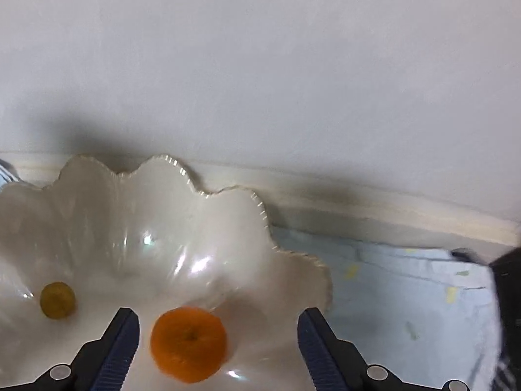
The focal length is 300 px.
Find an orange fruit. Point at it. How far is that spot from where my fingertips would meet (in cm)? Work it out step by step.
Where the fingertips would meet: at (220, 313), depth ≈ 12.9 cm
Orange fruit: at (188, 336), depth ≈ 15.9 cm
Forward = object depth − fingertip depth = 15.9 − 12.9 = 3.0 cm
Right of the fingertips ≈ -1.8 cm
Down from the fingertips ≈ 2.2 cm
Distance = √(forward² + right² + down²) = √(3.0² + (-1.8)² + 2.2²) = 4.1 cm
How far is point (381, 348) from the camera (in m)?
0.186
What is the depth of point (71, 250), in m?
0.211
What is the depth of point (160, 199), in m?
0.201
